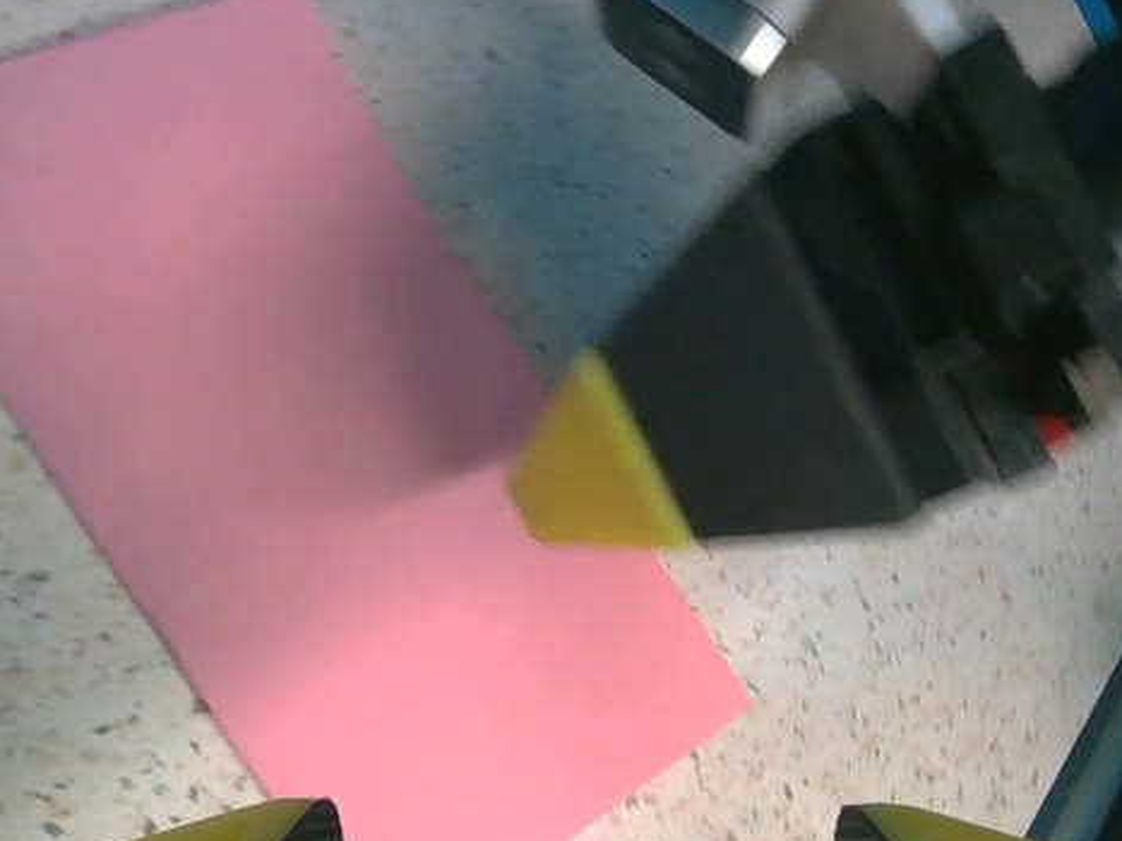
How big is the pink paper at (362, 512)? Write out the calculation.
Physical span ≈ 19.8 cm
Endpoints: (54, 50), (575, 831)
Apparent span = √((575 - 54)² + (831 - 50)²) = 939 px
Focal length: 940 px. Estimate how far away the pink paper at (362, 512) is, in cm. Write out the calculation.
Distance from the camera = focal length × physical span / apparent span = 940 × 19.8 / 939 = 19.8 cm
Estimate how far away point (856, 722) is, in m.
0.272
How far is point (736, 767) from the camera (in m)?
0.243
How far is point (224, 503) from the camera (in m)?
0.185
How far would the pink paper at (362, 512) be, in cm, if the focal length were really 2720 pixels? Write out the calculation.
Distance from the camera = focal length × physical span / apparent span = 2720 × 19.8 / 939 = 57.4 cm
